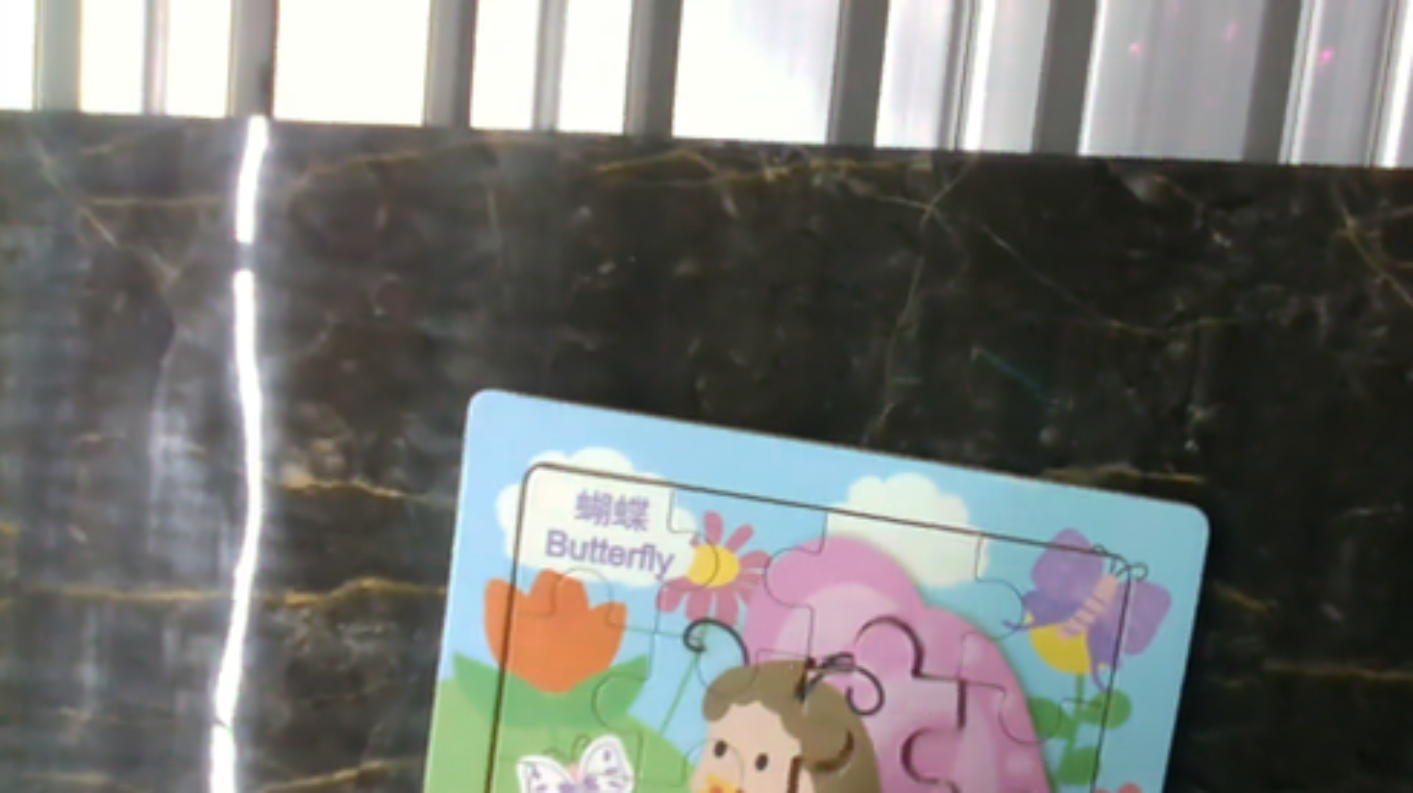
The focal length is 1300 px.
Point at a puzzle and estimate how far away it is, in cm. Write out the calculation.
Location: (817, 650)
Opposite edges: (443, 679), (1164, 766)
Size in the image = √((1164 - 443)² + (766 - 679)²) = 726 px
Actual size ≈ 14.6 cm
Depth = focal length · actual size / size in the image = 1300 · 14.6 / 726 = 26.1 cm
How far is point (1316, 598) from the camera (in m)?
0.26
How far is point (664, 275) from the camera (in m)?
0.26
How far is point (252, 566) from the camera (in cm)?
26.8
